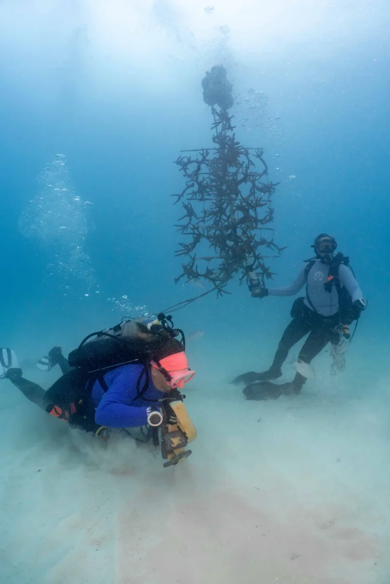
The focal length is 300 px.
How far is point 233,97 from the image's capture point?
11.9 meters

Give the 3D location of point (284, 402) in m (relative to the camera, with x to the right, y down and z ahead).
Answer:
(2.04, 2.53, 6.80)

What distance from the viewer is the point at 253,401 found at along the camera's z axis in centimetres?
689

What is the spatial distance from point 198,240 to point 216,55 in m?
19.2

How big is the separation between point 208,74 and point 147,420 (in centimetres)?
1292

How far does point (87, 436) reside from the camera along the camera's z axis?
479 centimetres

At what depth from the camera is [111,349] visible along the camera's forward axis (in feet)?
12.2

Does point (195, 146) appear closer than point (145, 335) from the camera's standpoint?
No

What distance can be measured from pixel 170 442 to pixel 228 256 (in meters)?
5.61

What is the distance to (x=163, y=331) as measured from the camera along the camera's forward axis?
3.65m

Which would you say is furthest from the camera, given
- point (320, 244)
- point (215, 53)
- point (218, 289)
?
point (215, 53)

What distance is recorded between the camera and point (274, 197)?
41.5 meters

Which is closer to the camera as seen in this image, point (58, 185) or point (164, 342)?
point (164, 342)

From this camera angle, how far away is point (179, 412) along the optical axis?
336 cm

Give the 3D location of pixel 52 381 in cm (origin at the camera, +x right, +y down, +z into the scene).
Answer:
(-479, 301, 999)

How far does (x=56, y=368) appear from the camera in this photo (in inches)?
454

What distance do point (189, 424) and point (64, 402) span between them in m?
2.18

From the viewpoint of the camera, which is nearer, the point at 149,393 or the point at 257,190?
the point at 149,393

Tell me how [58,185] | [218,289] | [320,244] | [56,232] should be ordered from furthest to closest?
[56,232]
[58,185]
[218,289]
[320,244]

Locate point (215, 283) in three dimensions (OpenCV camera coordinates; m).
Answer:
(0.57, -0.25, 8.29)

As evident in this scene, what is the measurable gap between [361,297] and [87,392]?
211 inches

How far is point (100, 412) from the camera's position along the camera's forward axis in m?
3.21

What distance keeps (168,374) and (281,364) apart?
499 centimetres
